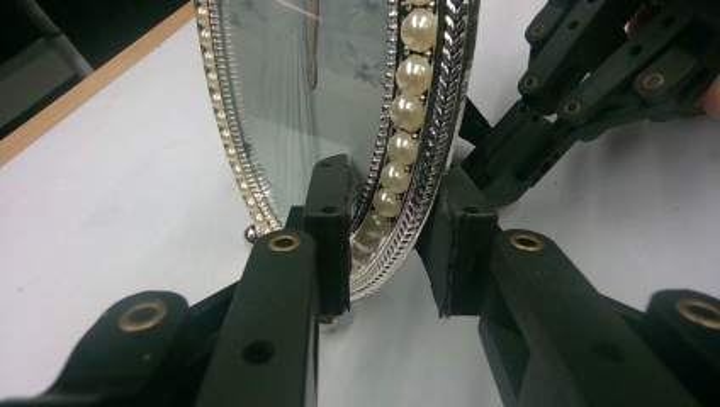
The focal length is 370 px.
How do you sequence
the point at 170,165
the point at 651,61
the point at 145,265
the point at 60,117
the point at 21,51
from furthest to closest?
1. the point at 21,51
2. the point at 60,117
3. the point at 170,165
4. the point at 145,265
5. the point at 651,61

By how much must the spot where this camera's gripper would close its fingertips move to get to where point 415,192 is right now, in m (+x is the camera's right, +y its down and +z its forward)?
(0.009, 0.002, -0.018)

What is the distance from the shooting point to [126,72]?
1.177 feet

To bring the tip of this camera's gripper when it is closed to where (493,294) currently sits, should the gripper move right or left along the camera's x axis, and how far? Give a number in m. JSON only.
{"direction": "right", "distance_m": 0.024}

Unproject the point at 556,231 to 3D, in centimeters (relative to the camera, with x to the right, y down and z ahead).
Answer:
(8.4, 1.2, 15.7)

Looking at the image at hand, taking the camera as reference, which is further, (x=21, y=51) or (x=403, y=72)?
(x=21, y=51)

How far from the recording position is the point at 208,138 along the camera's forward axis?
0.836 ft

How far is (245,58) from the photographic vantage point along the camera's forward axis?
128 mm

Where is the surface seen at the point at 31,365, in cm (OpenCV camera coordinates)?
(-14.7, 7.2, 16.4)

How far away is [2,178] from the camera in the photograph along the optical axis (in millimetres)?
269

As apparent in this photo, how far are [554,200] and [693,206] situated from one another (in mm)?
53

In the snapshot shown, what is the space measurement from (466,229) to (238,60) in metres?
0.101

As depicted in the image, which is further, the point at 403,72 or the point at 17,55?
the point at 17,55

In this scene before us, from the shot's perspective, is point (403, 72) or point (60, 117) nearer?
point (403, 72)

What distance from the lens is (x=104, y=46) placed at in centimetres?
141.3

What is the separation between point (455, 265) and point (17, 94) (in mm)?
1940

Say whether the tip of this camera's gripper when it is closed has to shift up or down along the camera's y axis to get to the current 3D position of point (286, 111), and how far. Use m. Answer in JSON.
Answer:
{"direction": "up", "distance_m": 0.027}

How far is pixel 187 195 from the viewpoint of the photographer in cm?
21.8

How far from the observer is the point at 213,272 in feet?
0.584

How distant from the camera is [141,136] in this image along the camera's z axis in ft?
0.892

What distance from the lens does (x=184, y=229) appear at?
20.0 centimetres

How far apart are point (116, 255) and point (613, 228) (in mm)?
242

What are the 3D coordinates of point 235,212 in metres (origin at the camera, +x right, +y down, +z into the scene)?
(-0.068, 0.005, 0.202)

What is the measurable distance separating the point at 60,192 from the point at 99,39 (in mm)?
1536

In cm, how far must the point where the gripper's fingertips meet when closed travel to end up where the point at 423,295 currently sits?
6.3

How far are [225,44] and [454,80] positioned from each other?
0.090 metres

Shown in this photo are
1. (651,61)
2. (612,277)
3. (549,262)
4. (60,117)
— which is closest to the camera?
(549,262)
